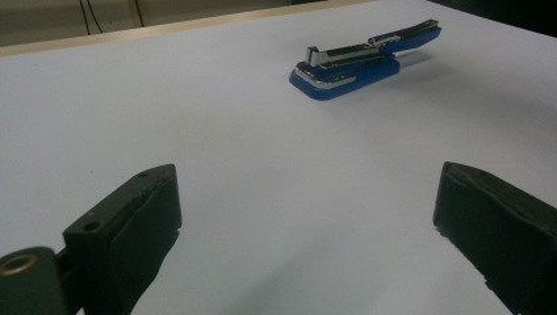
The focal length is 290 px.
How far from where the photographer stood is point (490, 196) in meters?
0.071

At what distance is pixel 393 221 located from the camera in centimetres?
18.1

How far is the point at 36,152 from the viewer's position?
205mm

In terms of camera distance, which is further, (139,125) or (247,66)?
(247,66)

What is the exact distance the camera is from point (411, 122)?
0.863 feet

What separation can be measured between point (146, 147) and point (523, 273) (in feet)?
0.724

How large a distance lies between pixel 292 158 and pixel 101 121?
0.532 feet

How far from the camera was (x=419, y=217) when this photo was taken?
18.5 centimetres

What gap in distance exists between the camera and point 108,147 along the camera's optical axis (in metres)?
0.214

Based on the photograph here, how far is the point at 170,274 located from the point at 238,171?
8.2 cm

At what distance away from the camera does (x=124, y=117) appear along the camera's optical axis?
24.2 centimetres

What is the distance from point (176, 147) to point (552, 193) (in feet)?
0.926

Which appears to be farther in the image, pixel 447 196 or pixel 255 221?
pixel 255 221

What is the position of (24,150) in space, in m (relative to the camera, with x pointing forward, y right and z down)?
(0.206, -0.185, -0.005)

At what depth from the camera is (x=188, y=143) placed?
223 mm

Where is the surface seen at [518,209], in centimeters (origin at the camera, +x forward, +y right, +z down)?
(6.6, 5.6, 1.2)

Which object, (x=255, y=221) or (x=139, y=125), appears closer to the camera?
(x=255, y=221)

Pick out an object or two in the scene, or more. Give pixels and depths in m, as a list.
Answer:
- stapler [357,64]: 0.303 m
